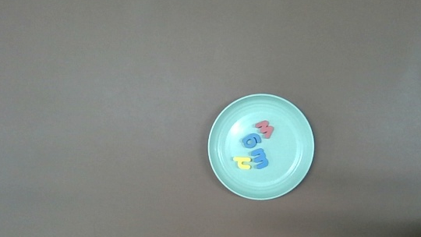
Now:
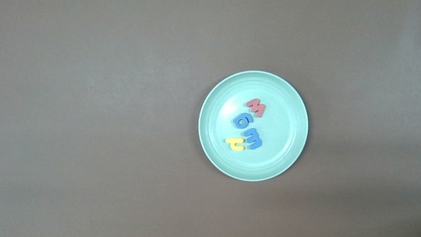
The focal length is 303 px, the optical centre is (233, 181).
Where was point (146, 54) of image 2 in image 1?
[163, 72]
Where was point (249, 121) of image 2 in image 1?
[257, 141]
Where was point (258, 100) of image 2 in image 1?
[267, 122]
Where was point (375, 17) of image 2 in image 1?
[382, 52]
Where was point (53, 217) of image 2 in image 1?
[59, 222]
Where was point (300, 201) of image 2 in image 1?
[302, 222]
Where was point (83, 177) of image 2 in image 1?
[91, 185]
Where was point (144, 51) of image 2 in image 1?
[161, 69]
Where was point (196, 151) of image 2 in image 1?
[204, 167]
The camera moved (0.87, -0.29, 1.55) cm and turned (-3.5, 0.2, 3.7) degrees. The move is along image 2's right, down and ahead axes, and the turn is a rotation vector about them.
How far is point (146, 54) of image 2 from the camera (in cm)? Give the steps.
Same point in image 1: (163, 72)
Lens distortion: small
Corrected for the turn = (163, 72) rotated by (3.5, -0.2, -3.7) degrees = (153, 55)
Disparity in x = 153 − 146 = 7 px, too small to triangulate
Estimated depth ≈ 55.6 cm
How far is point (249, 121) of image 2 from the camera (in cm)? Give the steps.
Same point in image 1: (257, 141)
Lens distortion: small
Corrected for the turn = (257, 141) rotated by (3.5, -0.2, -3.7) degrees = (253, 121)
Disparity in x = 253 − 249 = 4 px, too small to triangulate
Estimated depth ≈ 56.8 cm
